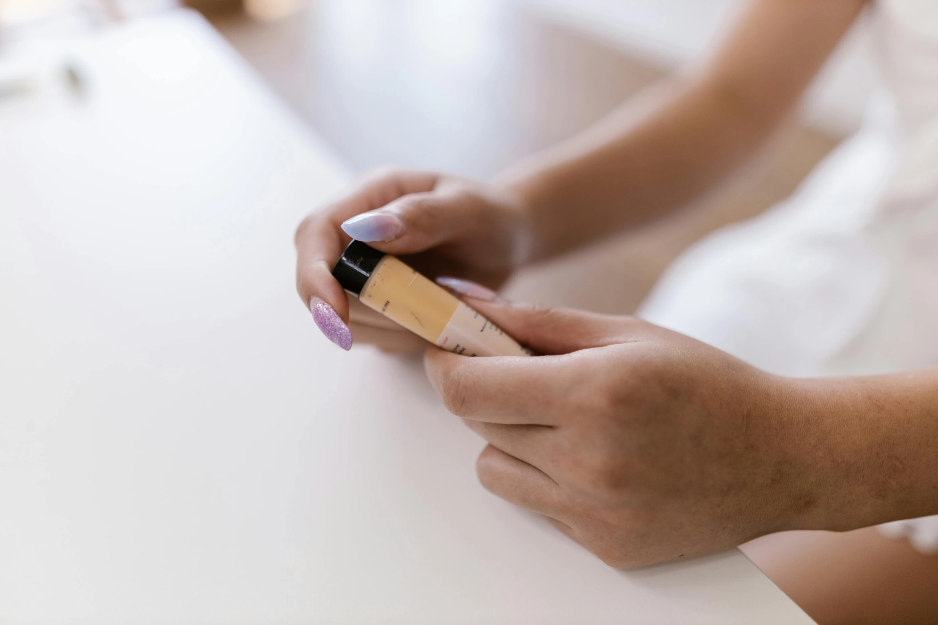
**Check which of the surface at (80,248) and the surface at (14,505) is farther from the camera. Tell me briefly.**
The surface at (80,248) is deeper.

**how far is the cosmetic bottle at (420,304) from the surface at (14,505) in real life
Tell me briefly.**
14.7 cm

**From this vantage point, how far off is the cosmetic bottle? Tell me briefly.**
Maybe 24.4 cm.

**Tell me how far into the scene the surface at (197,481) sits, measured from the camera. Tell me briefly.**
The depth is 24.7 cm.

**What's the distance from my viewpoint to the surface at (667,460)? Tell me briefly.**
Approximately 22.4 cm.

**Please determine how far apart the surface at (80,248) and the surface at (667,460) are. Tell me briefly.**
About 25.0 cm, straight-line.

